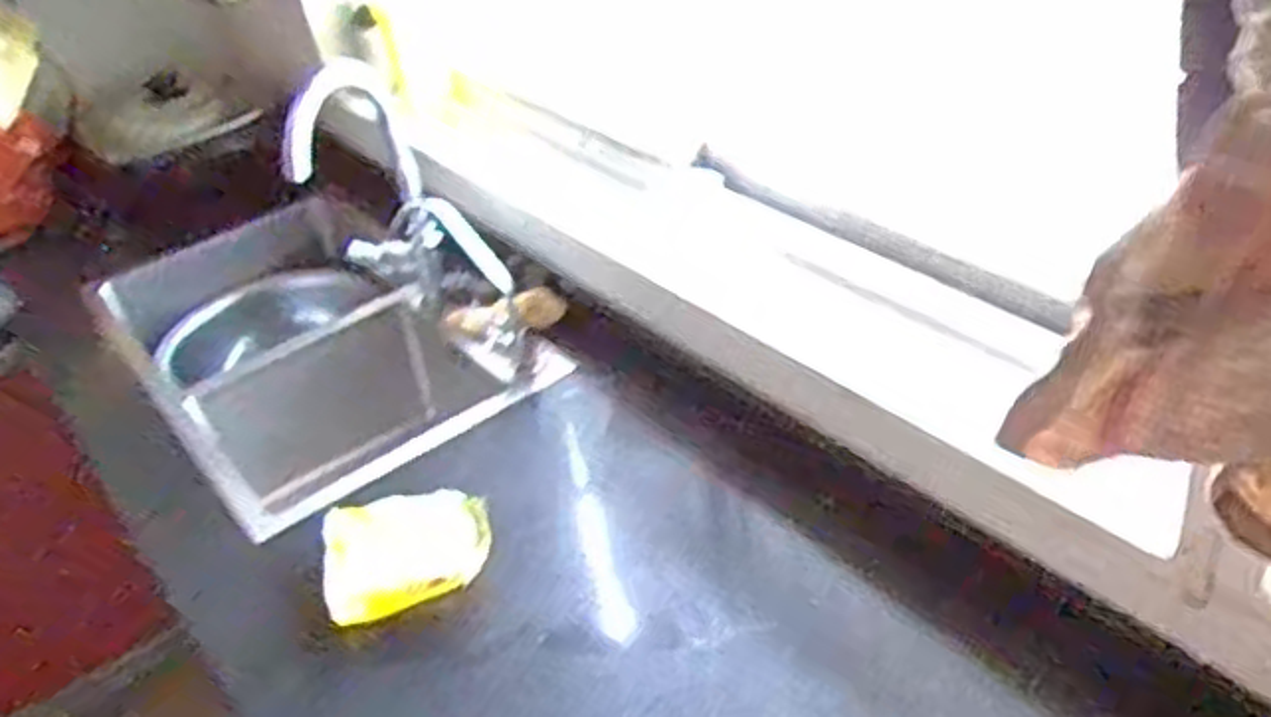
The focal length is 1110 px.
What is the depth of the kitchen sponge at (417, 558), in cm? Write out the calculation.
Edges: (322, 555), (489, 555)
True size ~ 16.3 cm
Apparent size = 489 - 322 = 167 px
Distance = focal length * true size / apparent size = 1110 * 16.3 / 167 = 108.3 cm
